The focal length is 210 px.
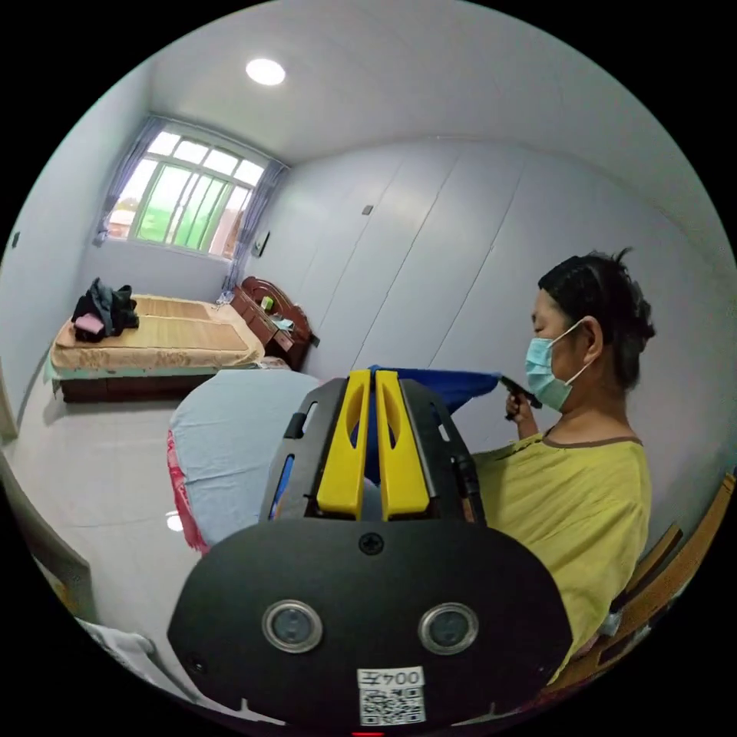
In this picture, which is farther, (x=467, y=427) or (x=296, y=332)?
(x=296, y=332)

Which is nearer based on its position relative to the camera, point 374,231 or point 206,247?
point 374,231

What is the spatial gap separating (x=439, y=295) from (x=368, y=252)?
74.6 cm

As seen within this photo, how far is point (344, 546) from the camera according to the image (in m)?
0.044

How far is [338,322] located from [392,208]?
3.555 ft

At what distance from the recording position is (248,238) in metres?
2.682

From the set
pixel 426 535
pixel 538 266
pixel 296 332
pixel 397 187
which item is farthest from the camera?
pixel 296 332

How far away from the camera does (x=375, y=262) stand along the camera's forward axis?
5.129 feet

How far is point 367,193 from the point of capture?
1.623 meters

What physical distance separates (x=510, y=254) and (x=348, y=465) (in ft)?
4.845

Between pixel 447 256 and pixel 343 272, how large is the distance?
91.4 cm

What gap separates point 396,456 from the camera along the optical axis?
76 mm

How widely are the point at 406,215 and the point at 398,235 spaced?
0.194 m

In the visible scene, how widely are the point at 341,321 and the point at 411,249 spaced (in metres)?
0.799

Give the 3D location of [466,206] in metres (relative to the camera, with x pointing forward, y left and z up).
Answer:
(1.148, -0.649, 1.180)

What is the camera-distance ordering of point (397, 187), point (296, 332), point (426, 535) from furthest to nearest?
1. point (296, 332)
2. point (397, 187)
3. point (426, 535)

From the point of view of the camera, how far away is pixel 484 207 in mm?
1080

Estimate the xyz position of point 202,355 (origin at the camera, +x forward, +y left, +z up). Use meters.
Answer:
(1.469, 1.437, 0.169)

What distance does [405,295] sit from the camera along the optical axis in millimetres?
1419

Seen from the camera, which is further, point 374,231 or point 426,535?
point 374,231

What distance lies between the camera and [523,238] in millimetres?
965

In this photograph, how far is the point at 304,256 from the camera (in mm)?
2081

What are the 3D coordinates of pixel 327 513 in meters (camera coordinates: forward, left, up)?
(0.060, 0.015, -0.044)
